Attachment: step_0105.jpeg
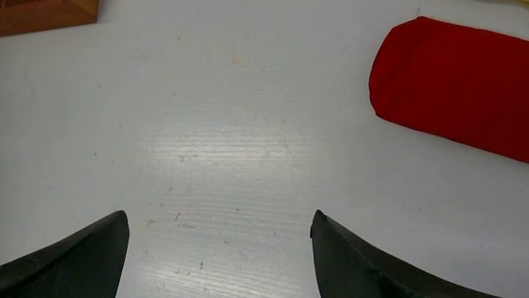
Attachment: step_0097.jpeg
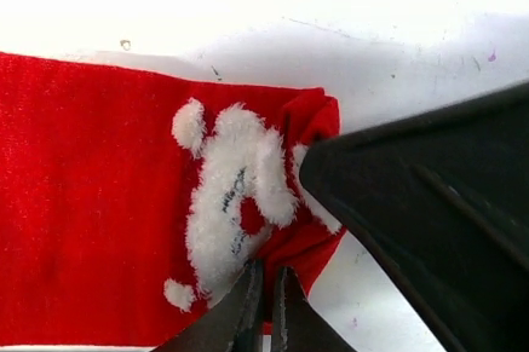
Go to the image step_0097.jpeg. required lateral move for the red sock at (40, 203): Left.
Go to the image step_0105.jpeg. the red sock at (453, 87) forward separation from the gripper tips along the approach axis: 140 millimetres.
